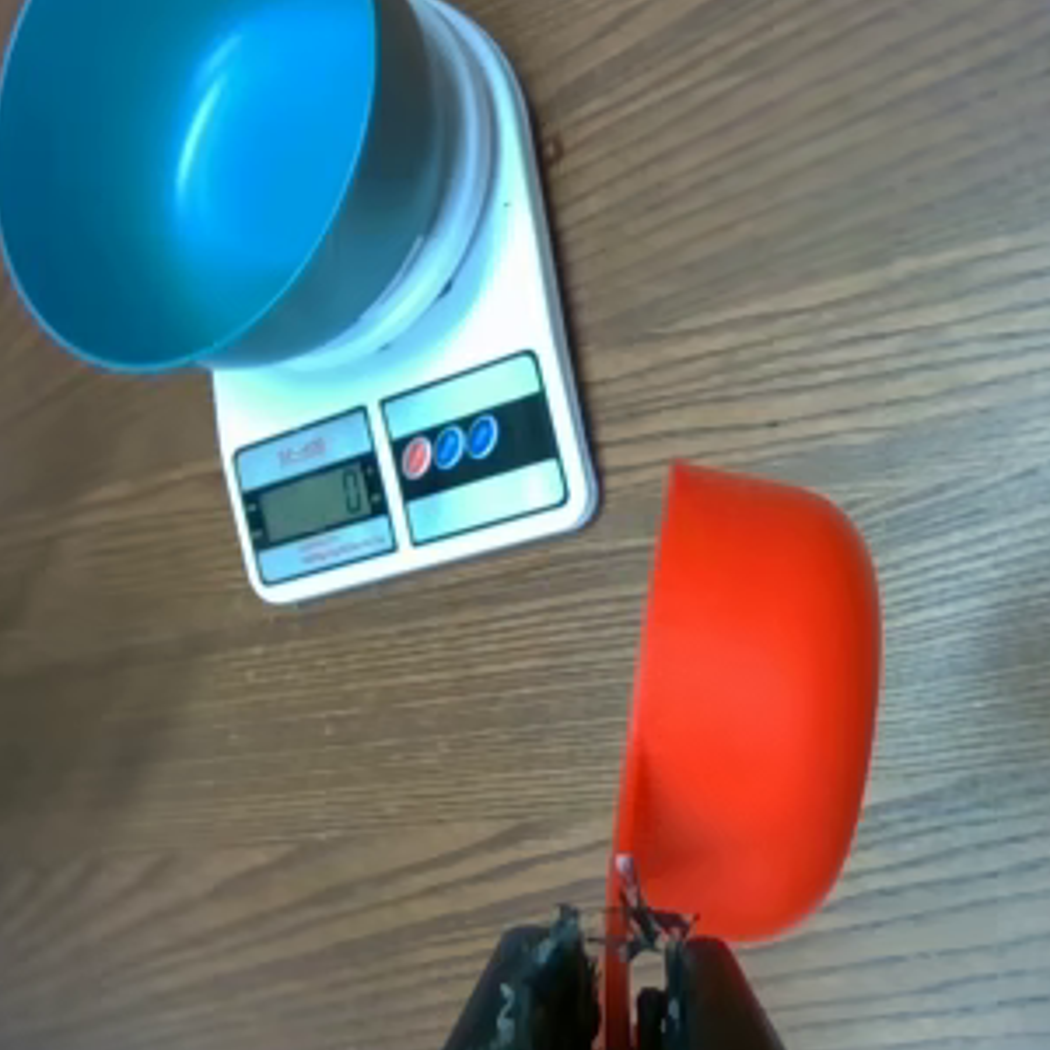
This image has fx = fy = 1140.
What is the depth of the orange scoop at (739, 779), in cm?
12.9
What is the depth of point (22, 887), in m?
0.52
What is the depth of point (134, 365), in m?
0.36
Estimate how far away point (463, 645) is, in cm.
42.2
